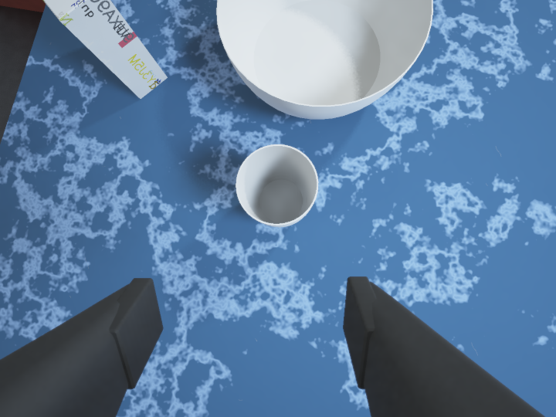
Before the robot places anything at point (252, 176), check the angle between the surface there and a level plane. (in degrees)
86 deg
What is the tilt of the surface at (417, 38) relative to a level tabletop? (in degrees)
80 deg
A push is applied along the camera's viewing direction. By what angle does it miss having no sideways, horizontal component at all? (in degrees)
8 deg
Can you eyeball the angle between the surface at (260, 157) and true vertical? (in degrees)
1 deg
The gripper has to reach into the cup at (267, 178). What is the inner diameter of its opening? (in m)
0.06 metres
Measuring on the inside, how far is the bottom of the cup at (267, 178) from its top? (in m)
0.09 metres
